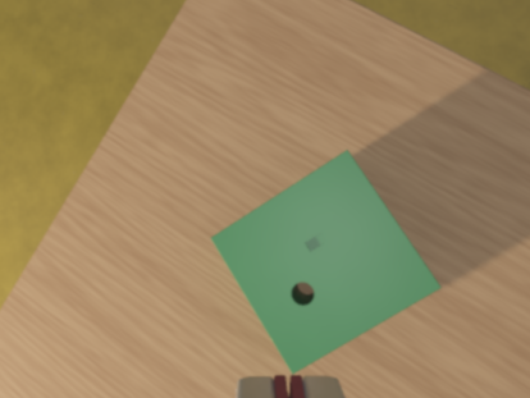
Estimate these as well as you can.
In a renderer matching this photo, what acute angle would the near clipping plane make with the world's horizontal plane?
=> About 9°
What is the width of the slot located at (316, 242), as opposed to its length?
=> About 0.3 inches
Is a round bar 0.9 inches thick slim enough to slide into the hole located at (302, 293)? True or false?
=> False
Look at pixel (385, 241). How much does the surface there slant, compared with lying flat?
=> About 0°
